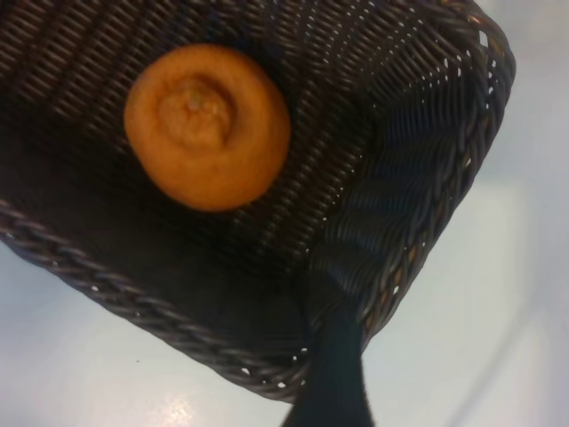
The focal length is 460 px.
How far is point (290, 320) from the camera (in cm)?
23.9
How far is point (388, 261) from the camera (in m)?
0.207
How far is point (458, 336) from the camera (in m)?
0.307
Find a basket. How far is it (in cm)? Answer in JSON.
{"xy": [396, 86], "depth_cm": 26.7}
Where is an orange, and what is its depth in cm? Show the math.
Location: (208, 120)
Endpoints: (146, 170), (274, 84)
Apparent size = sqrt((274 - 146)^2 + (170 - 84)^2) = 154 px
True size ≈ 8.1 cm
Depth = focal length * true size / apparent size = 460 * 8.1 / 154 = 24.2 cm
